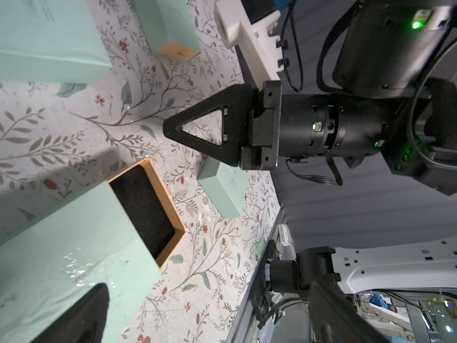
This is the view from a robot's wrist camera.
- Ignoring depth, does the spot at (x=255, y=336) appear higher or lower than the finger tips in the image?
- lower
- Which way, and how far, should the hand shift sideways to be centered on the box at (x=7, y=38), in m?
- 0.12 m to the left
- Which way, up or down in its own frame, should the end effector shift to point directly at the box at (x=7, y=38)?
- up
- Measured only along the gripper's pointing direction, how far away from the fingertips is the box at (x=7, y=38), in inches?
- 3 in
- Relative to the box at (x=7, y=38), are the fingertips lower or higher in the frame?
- lower
